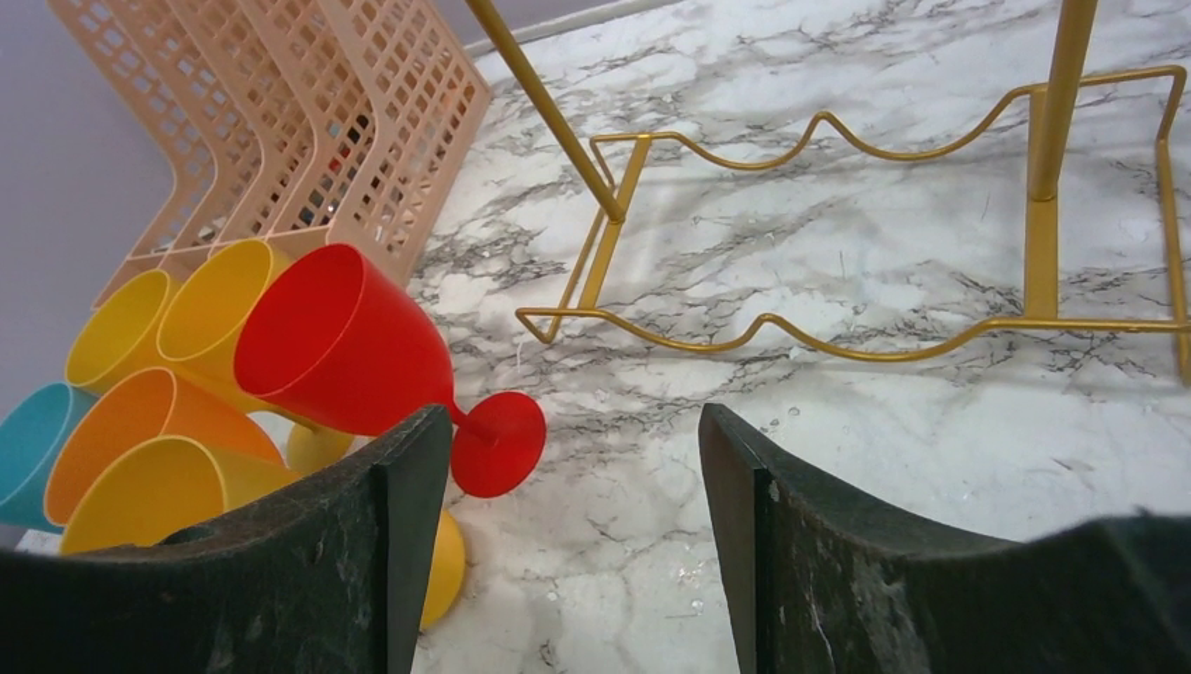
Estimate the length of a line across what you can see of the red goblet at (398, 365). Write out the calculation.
Physical size ≈ 18.4 cm
Opposite edges: (258, 301), (546, 432)
Size in pixels = sqrt((546 - 258)^2 + (432 - 301)^2) = 316 px
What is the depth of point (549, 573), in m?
0.34
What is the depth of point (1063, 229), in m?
0.32
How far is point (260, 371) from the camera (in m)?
0.29
